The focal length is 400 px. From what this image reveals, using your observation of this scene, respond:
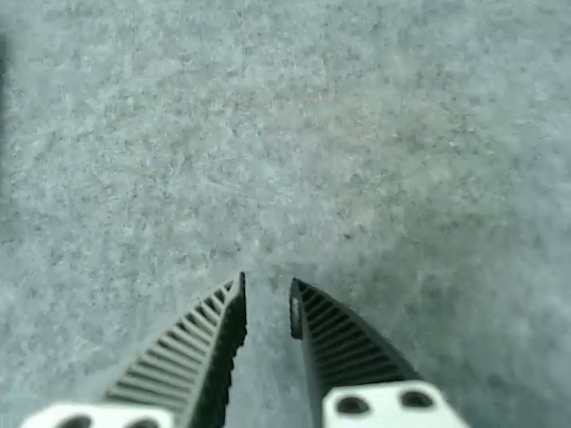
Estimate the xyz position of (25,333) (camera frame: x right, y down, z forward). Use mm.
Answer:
(-109, 50, 170)

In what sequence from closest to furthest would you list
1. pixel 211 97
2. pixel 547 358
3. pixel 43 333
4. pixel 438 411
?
pixel 438 411, pixel 547 358, pixel 43 333, pixel 211 97

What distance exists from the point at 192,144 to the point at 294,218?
0.212 feet

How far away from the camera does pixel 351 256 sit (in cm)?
16.8

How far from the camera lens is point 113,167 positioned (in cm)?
19.7

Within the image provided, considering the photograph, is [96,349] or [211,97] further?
[211,97]

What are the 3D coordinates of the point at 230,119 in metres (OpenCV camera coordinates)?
(-0.027, -0.048, 0.203)

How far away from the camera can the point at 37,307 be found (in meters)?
0.17

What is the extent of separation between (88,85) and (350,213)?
160 mm

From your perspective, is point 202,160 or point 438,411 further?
point 202,160

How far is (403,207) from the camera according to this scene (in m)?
0.17

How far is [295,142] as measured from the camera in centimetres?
19.3

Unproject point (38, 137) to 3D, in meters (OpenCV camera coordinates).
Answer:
(-0.128, -0.040, 0.210)

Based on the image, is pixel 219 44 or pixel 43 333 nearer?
pixel 43 333

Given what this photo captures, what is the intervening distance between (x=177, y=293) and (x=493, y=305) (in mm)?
126

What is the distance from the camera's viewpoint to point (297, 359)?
155 mm

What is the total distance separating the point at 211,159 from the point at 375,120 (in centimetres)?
8.0

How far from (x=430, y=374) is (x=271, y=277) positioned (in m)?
0.07

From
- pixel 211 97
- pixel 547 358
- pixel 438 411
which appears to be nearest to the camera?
pixel 438 411

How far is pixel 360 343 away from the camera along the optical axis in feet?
0.32

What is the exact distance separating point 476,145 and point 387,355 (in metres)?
0.13

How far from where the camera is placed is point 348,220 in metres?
0.17

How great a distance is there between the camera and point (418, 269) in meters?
0.16
